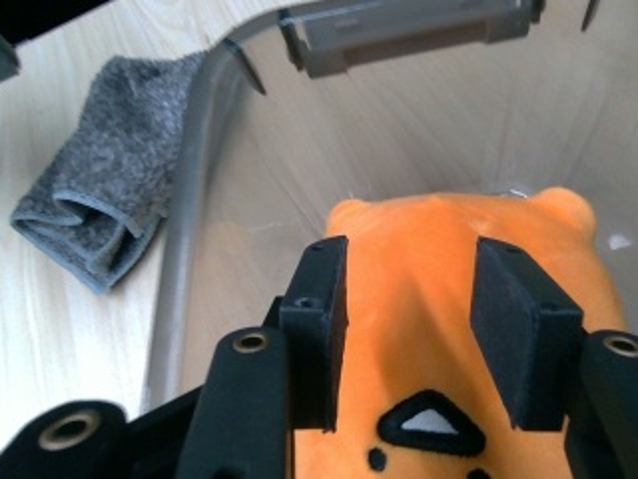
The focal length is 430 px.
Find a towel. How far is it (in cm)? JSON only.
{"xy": [94, 166], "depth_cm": 24.6}
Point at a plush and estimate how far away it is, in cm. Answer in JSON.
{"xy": [423, 420], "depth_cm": 9.5}
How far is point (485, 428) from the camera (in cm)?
9.0
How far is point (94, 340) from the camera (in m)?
0.27
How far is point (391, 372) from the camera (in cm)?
10.1
